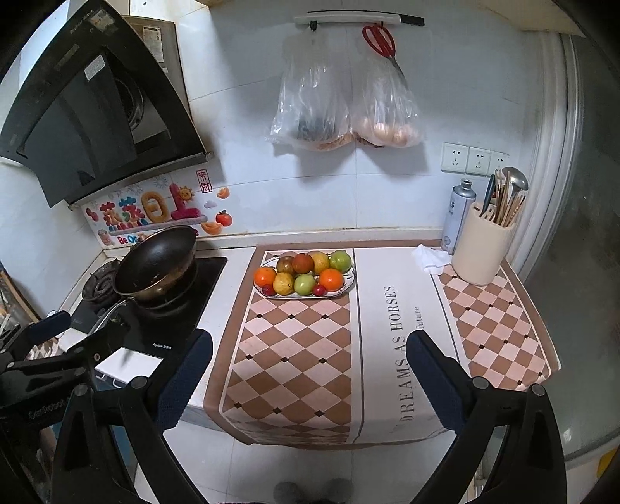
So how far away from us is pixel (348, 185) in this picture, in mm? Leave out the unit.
672
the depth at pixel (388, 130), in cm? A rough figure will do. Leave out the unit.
46
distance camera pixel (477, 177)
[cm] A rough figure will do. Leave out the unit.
58
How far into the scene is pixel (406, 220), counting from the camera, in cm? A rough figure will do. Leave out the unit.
73
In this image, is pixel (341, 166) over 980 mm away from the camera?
No
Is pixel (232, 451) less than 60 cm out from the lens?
No
